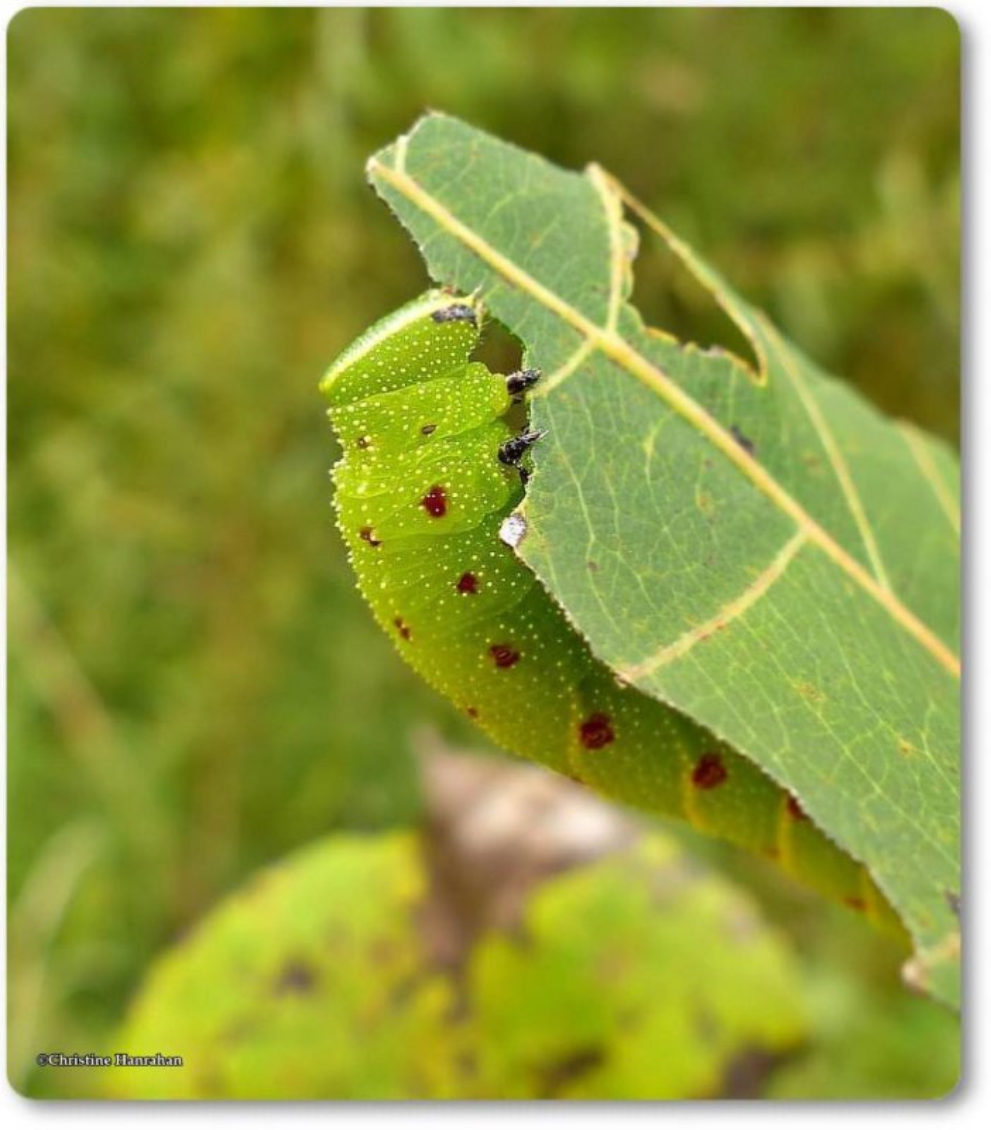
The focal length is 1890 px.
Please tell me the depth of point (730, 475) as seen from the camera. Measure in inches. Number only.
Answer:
4.4
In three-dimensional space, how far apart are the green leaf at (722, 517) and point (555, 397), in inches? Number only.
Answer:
0.5
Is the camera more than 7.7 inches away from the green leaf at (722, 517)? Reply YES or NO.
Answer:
NO.
